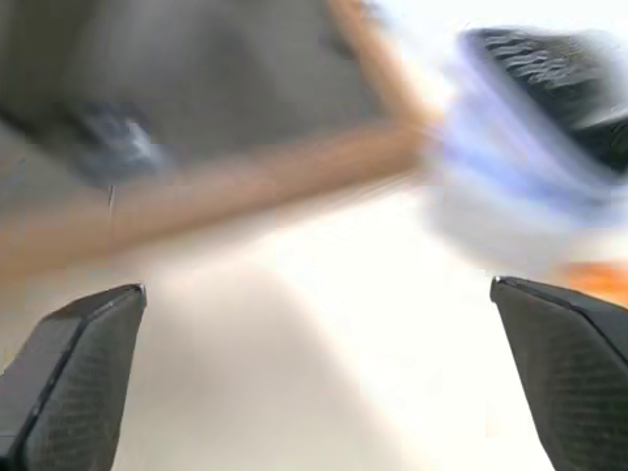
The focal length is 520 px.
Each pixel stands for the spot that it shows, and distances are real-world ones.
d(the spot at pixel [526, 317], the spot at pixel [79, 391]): 8 centimetres
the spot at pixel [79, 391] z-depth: 7 centimetres
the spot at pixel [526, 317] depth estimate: 10 centimetres
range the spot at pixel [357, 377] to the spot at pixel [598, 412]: 24 centimetres
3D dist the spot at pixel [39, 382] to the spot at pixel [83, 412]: 1 centimetre
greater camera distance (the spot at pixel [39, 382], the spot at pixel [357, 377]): The spot at pixel [357, 377]
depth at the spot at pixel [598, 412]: 7 centimetres
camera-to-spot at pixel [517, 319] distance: 10 centimetres
